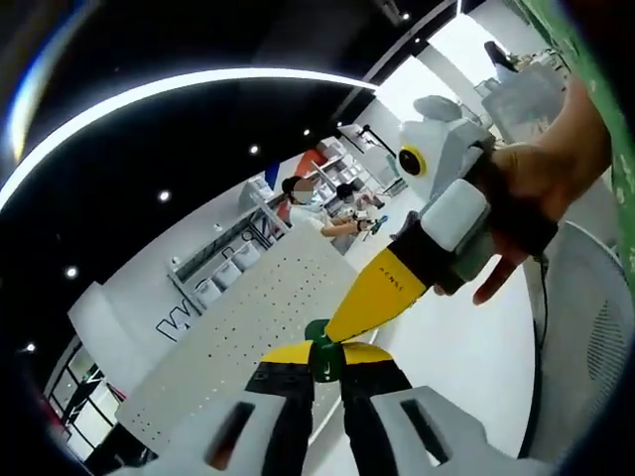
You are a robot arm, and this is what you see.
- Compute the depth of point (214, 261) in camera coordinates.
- 8.7 ft
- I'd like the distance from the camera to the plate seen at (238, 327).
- 1.2 ft
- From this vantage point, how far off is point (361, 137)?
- 6.4 ft
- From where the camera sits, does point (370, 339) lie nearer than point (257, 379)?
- no
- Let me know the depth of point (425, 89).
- 11.9 ft
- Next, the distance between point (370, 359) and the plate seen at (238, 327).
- 1.2 ft
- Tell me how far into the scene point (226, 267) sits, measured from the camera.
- 7.2 ft
